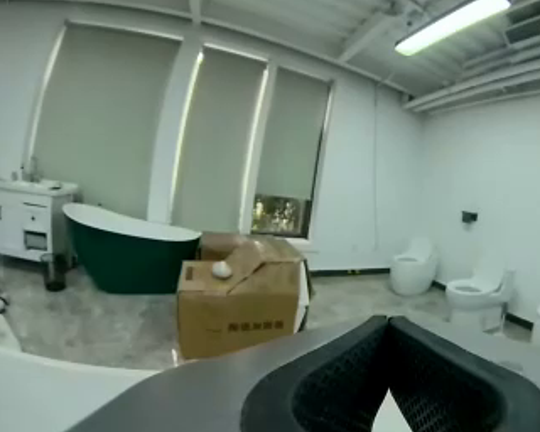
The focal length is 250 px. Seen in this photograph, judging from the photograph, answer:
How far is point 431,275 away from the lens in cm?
251.2

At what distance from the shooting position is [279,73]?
2795 millimetres

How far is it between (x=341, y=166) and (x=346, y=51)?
4.373 ft

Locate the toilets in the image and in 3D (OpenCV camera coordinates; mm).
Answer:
(476, 294), at (1582, 701, 1552)

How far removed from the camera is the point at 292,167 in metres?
2.990

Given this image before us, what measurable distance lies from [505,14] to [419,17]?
77.5 centimetres

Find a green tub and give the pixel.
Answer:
[129,243]

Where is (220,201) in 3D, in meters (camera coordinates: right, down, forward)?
(-0.539, -0.151, 2.933)

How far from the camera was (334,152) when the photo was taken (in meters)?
2.951

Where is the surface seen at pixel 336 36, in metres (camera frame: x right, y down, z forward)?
(0.572, -1.960, 2.358)

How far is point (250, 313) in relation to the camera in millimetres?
1583

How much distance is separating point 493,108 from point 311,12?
223.7 cm

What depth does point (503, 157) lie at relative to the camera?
1.783 metres

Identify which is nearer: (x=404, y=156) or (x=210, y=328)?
(x=210, y=328)

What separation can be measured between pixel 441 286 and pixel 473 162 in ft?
5.267

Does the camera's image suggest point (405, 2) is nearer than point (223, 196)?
Yes

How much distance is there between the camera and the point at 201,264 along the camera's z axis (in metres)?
1.959

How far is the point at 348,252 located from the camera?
311.8 centimetres

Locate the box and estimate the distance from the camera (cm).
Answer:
[238, 297], 155.4 cm

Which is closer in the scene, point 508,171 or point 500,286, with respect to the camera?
point 500,286
